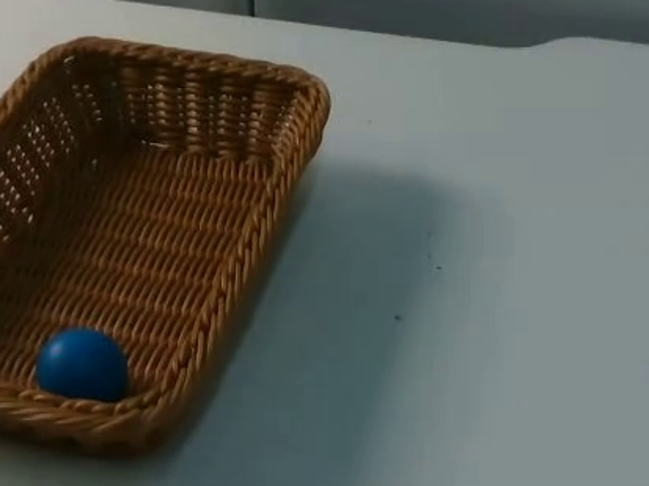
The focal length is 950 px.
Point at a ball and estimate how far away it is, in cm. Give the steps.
Location: (80, 365)
Edge pixels: (39, 358), (126, 369)
Size in the image = sqrt((126 - 39)**2 + (369 - 358)**2) = 88 px
Real size ~ 4.2 cm
Depth = focal length * real size / size in the image = 950 * 4.2 / 88 = 45.3 cm
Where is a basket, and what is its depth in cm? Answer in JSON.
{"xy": [112, 200], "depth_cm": 61.0}
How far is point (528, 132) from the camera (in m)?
0.660
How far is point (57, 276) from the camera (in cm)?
56.3
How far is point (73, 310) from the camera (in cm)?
54.5
